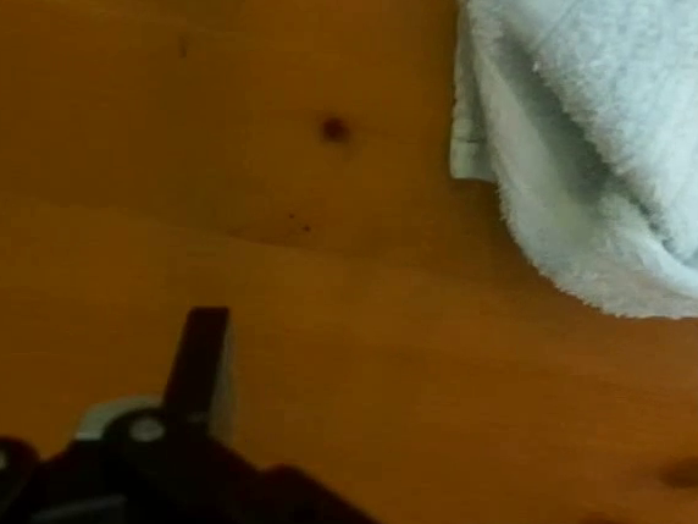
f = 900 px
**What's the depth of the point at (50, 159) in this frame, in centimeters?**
About 32.9 centimeters.

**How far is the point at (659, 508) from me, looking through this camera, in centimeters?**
42.2 centimeters or so.

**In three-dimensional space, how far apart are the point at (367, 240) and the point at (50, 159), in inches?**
About 4.9 inches, straight-line.

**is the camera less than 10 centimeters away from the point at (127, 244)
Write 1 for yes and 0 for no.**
0

